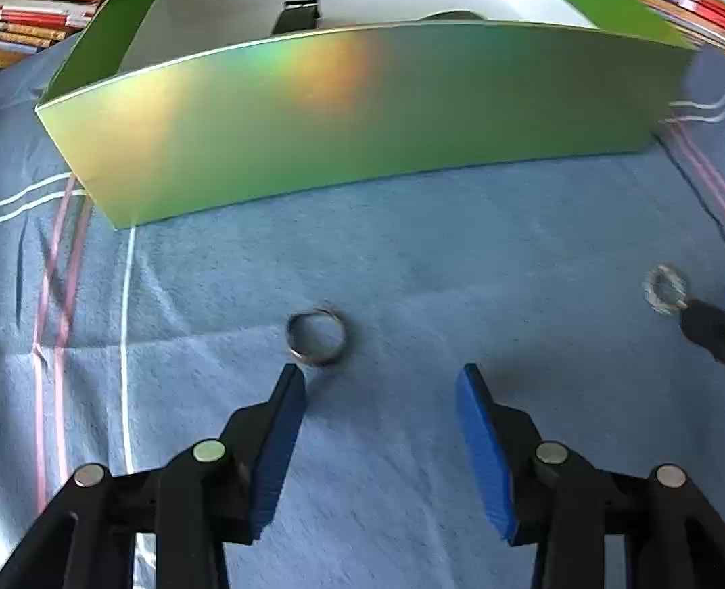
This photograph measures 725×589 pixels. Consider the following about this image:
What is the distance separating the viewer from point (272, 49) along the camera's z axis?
0.348 ft

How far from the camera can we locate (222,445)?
3.15 inches

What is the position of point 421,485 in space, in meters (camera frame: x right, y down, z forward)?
(0.017, 0.059, 0.118)

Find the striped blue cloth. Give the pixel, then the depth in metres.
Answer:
(446, 258), 0.155 metres

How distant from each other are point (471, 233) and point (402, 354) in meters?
0.058

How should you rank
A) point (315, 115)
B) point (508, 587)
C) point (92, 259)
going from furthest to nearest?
1. point (92, 259)
2. point (315, 115)
3. point (508, 587)

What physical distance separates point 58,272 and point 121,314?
47 mm

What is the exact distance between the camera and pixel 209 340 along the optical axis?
14.0cm

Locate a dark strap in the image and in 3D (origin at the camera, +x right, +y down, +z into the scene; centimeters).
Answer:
(297, 16), at (-3.5, -14.4, 18.1)

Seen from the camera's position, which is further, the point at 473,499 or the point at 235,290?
the point at 235,290

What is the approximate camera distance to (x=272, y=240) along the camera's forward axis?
0.159m

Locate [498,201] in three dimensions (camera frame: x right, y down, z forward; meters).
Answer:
(0.058, -0.039, 0.168)

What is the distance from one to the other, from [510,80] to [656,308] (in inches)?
4.34

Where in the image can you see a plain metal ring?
[316,337]

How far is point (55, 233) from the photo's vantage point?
0.529 feet

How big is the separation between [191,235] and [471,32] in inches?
5.18

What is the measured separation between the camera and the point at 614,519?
0.204 feet

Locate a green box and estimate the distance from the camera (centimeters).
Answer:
[352, 130], 14.3 centimeters

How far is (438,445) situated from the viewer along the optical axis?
0.406 ft

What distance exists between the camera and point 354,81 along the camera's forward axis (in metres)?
0.123

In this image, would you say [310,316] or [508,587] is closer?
[508,587]
